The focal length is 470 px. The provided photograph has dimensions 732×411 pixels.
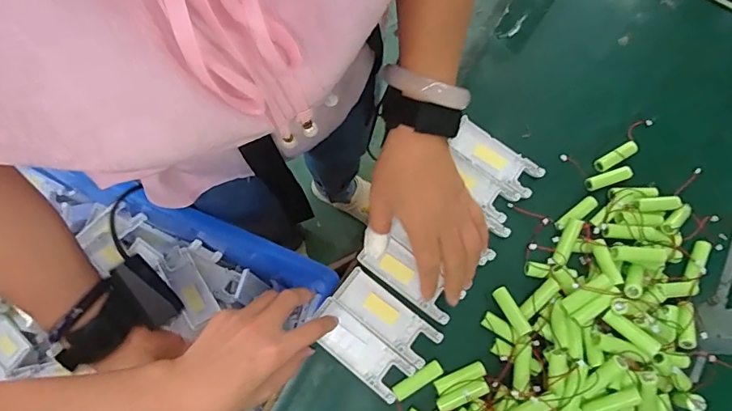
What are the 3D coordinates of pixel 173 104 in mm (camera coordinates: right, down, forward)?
(-98, -51, 238)

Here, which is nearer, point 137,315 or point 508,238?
point 137,315

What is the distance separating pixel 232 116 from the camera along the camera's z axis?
10.40 inches

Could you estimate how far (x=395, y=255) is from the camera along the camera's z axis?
0.469 m

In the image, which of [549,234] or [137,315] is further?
[549,234]

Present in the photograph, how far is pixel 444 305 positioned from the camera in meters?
0.449

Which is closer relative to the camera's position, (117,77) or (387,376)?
(117,77)

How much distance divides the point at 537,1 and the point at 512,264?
344 millimetres

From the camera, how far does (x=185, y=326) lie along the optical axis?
55.4 cm

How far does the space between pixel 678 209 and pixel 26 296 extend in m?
0.610

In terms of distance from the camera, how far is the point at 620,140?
0.536 meters

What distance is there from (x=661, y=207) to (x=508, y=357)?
0.237 metres

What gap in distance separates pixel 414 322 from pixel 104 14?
1.170ft

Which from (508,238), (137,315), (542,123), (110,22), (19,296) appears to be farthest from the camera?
(542,123)

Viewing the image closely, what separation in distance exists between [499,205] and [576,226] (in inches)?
3.03

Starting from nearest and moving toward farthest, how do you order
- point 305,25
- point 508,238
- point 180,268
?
1. point 305,25
2. point 508,238
3. point 180,268

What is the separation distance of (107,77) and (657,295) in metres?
0.475

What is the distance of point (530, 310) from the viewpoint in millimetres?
448

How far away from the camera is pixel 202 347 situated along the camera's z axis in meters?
0.357

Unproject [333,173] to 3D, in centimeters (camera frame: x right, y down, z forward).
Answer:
(-6.7, -6.5, 95.3)

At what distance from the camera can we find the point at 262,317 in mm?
371

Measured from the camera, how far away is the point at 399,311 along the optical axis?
0.454 meters

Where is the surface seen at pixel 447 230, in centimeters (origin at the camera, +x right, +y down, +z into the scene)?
(6.7, 2.1, 38.1)
